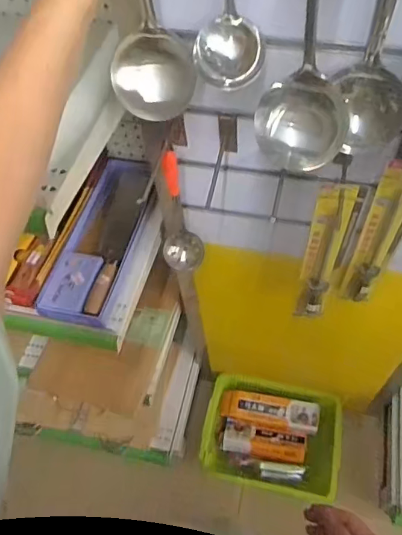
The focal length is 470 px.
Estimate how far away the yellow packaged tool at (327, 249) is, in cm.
67.2
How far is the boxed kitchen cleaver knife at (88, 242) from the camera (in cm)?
84.1
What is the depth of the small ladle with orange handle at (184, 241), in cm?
71.8
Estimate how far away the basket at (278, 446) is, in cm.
134.0
